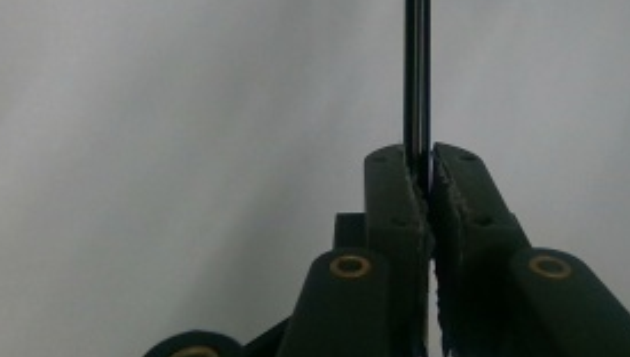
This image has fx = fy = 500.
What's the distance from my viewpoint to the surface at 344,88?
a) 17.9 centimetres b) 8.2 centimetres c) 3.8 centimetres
a
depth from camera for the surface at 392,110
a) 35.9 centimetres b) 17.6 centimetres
b
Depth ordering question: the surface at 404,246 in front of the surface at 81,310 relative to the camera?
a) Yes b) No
a
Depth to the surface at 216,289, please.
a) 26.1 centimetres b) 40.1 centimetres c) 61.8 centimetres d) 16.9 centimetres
d
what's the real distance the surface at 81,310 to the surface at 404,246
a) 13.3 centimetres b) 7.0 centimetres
a
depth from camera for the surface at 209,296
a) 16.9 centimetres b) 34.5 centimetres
a
